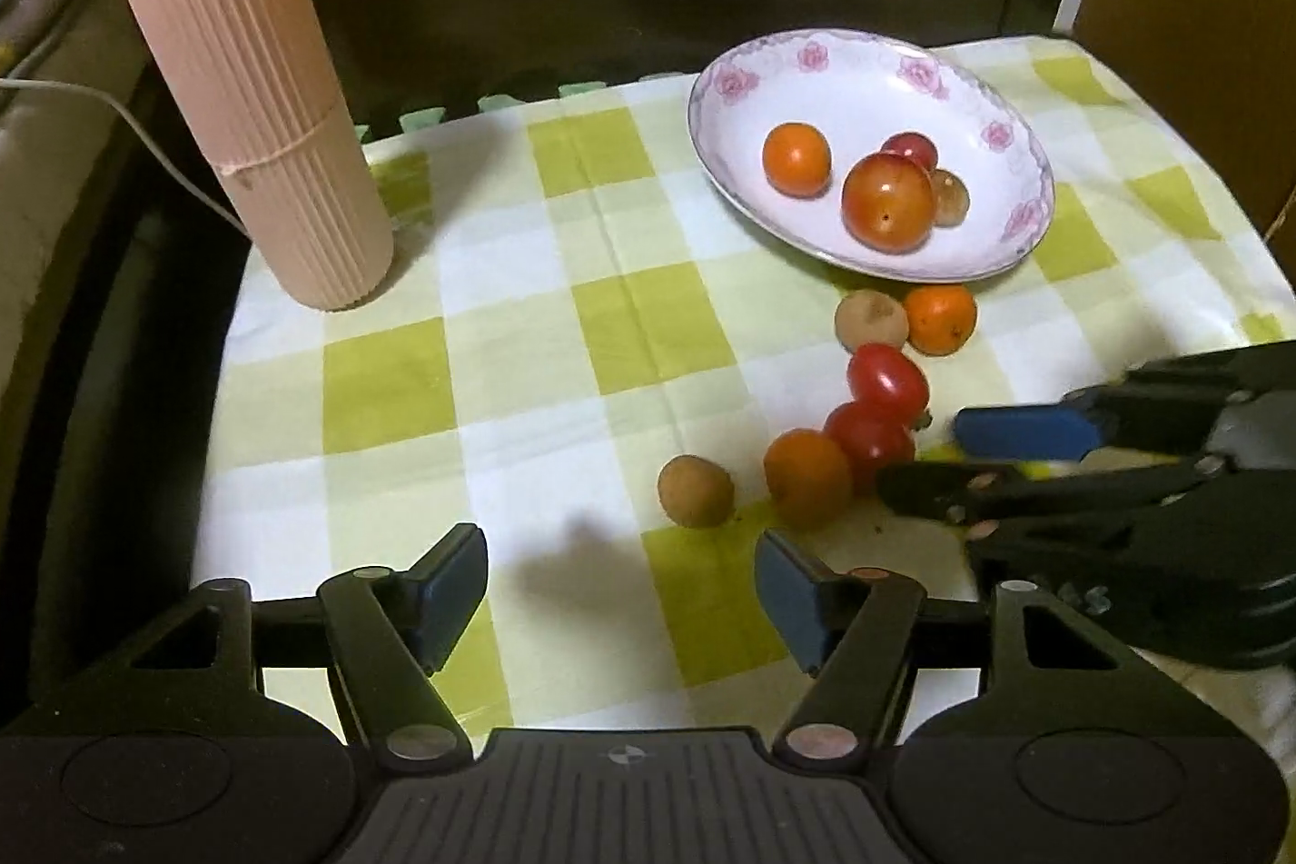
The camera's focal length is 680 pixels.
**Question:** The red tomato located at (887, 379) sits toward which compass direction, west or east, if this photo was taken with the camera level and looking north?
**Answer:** East

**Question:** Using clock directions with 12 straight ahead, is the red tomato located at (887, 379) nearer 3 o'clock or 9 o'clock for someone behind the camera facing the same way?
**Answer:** 3 o'clock

